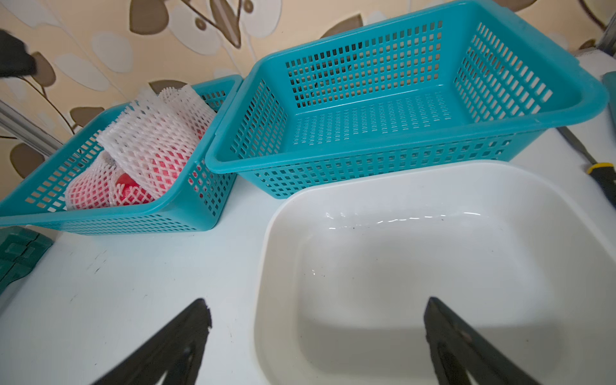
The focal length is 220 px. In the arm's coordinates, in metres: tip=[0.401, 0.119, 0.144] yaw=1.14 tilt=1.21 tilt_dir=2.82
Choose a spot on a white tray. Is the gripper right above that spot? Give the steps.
White tray: at (399, 259)
Where the gripper would land: (354, 353)
Gap right in the picture ≈ 0.056 m
Gap up in the picture ≈ 0.072 m
Picture right, in the arm's axes = (cos(yaw), sin(yaw)) = (cos(1.14), sin(1.14)) = (0.418, 0.909)
Picture up, in the arm's axes = (-sin(yaw), cos(yaw)) = (-0.909, 0.418)
Move = gap right × picture right + gap up × picture up = 0.056 × (0.418, 0.909) + 0.072 × (-0.909, 0.418) = (-0.042, 0.081) m
Goal = tip + move = (0.401, 0.119) + (-0.042, 0.081) = (0.359, 0.200) m
Length of the move = √((-0.042)² + 0.081²) = 0.091 m
Lined up (within 0.02 m)? 0.091 ≥ 0.02, so no
